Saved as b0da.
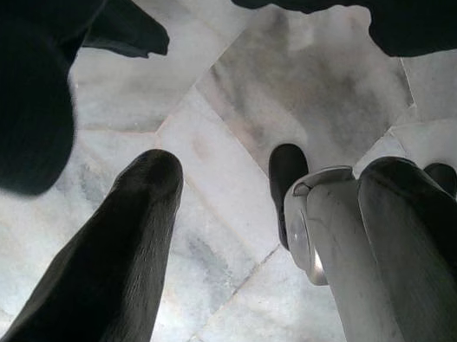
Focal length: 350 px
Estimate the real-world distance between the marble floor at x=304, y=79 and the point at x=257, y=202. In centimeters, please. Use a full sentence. Between the marble floor at x=304, y=79 and the point at x=257, y=202, the distance is 23.1 cm.
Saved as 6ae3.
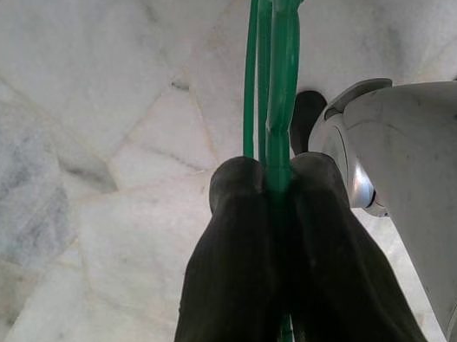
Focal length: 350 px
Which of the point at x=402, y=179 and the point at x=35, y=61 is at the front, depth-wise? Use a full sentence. The nearer to the camera, of the point at x=402, y=179 and the point at x=35, y=61, is the point at x=402, y=179.
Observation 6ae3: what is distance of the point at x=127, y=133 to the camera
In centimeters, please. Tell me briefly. The depth of the point at x=127, y=133 is 63.5 cm.
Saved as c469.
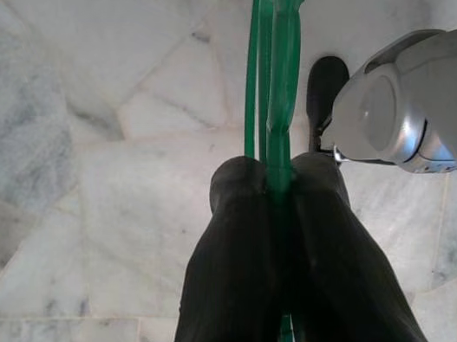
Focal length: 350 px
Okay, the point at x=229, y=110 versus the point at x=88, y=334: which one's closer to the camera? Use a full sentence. Weighing the point at x=229, y=110 against the point at x=88, y=334 for camera distance, the nearer is the point at x=229, y=110.
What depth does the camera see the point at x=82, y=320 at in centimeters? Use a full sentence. In camera coordinates, the point at x=82, y=320 has a depth of 76.9 cm.
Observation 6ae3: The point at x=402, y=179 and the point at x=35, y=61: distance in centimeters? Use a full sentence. The estimated distance from the point at x=35, y=61 to the point at x=402, y=179 is 65.5 cm.
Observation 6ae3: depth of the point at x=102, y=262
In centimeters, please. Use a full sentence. From where the picture was taken, the point at x=102, y=262 is about 70.6 cm away.
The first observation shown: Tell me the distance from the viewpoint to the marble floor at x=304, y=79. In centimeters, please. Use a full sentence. The range from the camera to the marble floor at x=304, y=79 is 59.5 cm.
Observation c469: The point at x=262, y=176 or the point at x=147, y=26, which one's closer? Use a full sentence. From the camera's viewpoint, the closer of the point at x=147, y=26 and the point at x=262, y=176 is the point at x=262, y=176.
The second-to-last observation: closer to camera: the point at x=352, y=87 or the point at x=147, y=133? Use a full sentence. In the comparison between the point at x=352, y=87 and the point at x=147, y=133, the closer to the camera is the point at x=352, y=87.
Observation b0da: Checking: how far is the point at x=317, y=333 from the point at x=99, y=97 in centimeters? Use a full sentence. Measured in 3D, the distance from the point at x=317, y=333 to the point at x=99, y=97 is 59.1 cm.
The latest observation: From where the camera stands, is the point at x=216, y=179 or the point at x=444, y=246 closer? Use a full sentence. Between the point at x=216, y=179 and the point at x=444, y=246, the one more in the foreground is the point at x=216, y=179.
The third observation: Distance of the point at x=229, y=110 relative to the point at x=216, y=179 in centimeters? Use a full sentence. The Euclidean distance from the point at x=216, y=179 to the point at x=229, y=110 measures 52.7 cm.
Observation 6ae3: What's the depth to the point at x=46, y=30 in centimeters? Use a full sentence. Relative to the camera, the point at x=46, y=30 sits at a depth of 60.6 cm.
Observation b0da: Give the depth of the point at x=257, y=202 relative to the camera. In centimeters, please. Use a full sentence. The image puts the point at x=257, y=202 at a depth of 62.8 cm.
